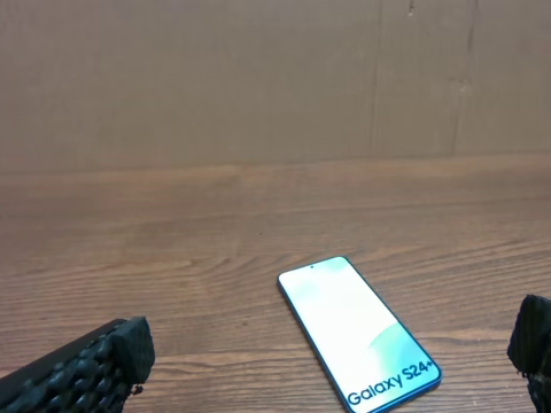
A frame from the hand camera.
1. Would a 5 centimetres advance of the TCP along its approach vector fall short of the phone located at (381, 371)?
Yes
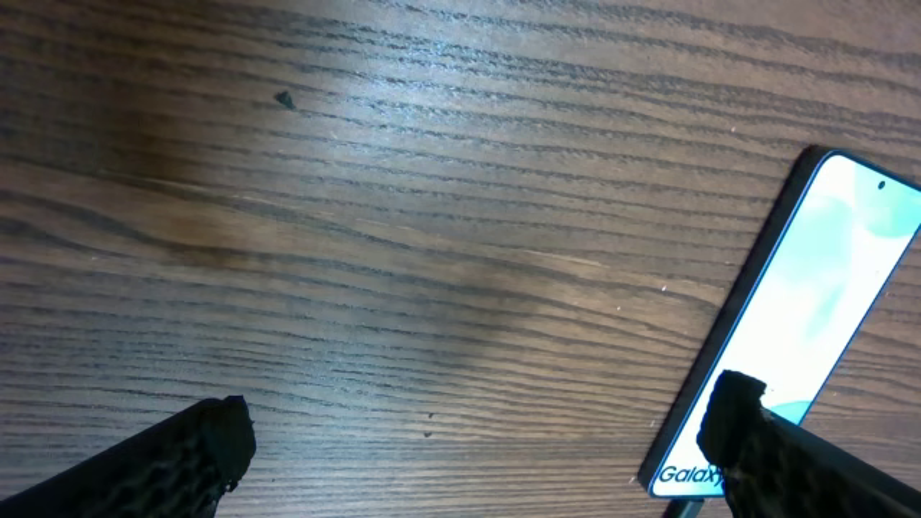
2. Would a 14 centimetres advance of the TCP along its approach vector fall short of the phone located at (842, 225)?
No
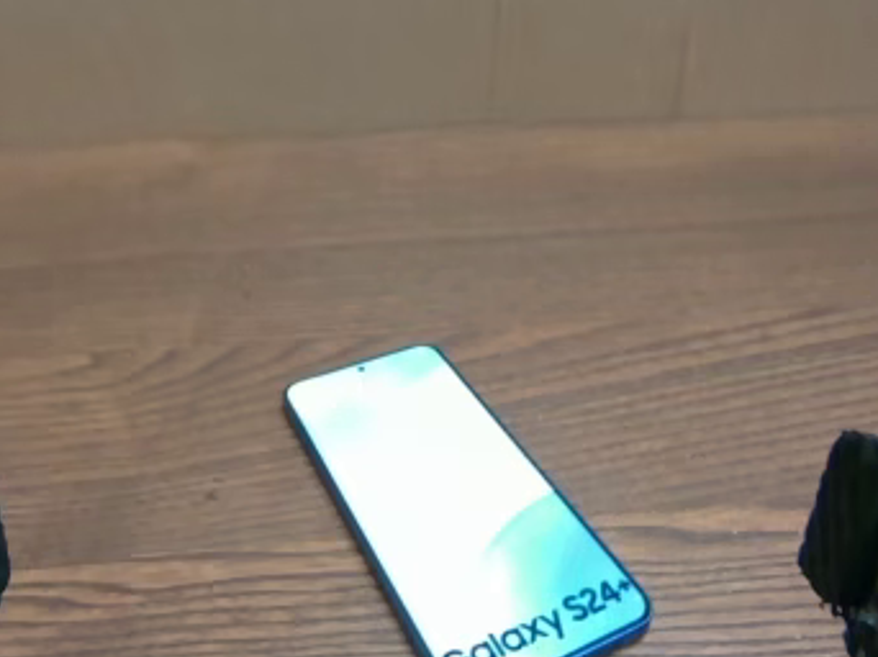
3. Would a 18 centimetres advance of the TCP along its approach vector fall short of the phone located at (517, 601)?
No
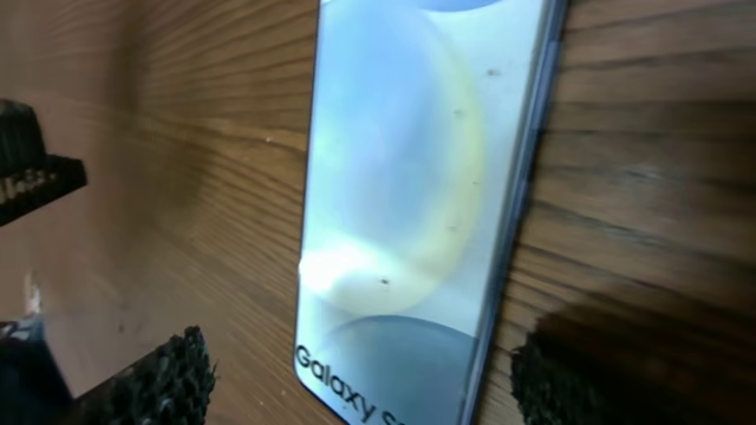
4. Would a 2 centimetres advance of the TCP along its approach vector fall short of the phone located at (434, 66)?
Yes
